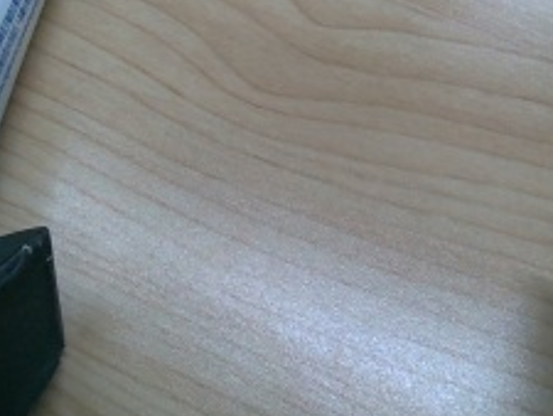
### So how far away from us is pixel <544, 368> in this picture?
Roughly 9.6 centimeters

### So how far away from us is pixel <261, 72> in this picture?
Roughly 12.7 centimeters

### So how far away from us is pixel <379, 316> in this picture?
Roughly 10.1 centimeters

### So how far away from us is pixel <296, 178> in this picture?
Roughly 11.4 centimeters

### So how far away from us is pixel <468, 252> in this picture?
Roughly 10.6 centimeters

### So how far away from us is pixel <8, 345> in this picture?
Roughly 6.8 centimeters

### Under 6 centimeters from the camera, pixel <197, 121>? Reply YES or NO.
NO

### How far is it from pixel <296, 178> over to pixel <468, 252>?
Roughly 3.8 centimeters

